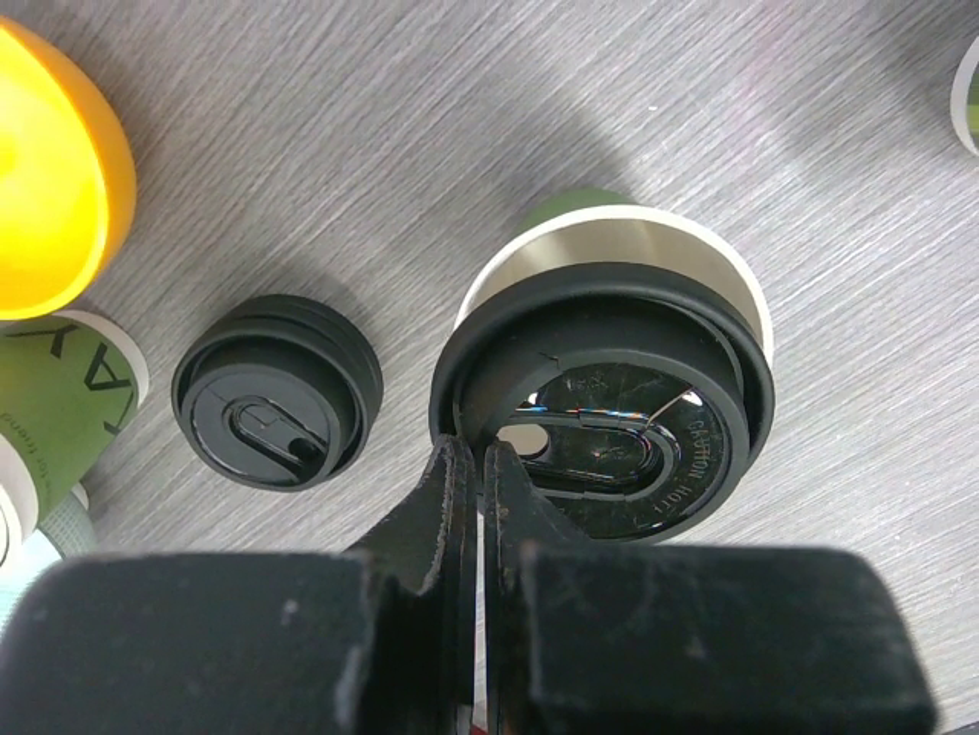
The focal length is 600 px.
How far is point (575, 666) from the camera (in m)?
0.031
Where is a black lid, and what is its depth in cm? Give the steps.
Location: (280, 386)
Endpoints: (211, 465), (350, 325)
Size in pixels = √((350 − 211)² + (465 − 325)²) = 197 px
True size ≈ 8.9 cm
Depth = focal length × true size ÷ size in pixels = 600 × 8.9 ÷ 197 = 27.1 cm
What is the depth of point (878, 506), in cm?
31.5
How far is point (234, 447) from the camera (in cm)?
26.9
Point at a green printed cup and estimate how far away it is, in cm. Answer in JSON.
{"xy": [72, 371], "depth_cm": 25.1}
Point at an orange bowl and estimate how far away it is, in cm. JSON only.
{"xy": [66, 156], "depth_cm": 24.0}
